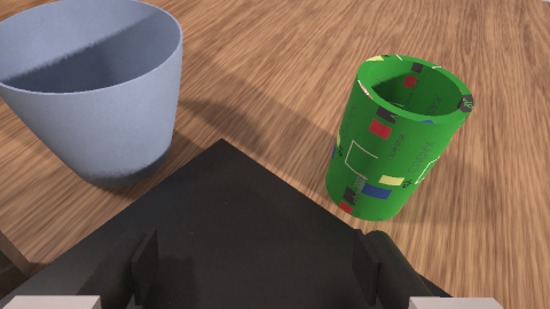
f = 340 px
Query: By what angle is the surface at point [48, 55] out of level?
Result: 80 deg.
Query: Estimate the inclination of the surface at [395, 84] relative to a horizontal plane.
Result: 90 deg.
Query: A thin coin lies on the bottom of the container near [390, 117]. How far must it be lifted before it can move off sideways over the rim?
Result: 7.1 centimeters.
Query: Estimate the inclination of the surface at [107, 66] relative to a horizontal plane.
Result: 79 deg.
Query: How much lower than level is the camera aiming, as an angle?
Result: 48 deg.
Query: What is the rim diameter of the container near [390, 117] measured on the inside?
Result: 4.1 centimeters.
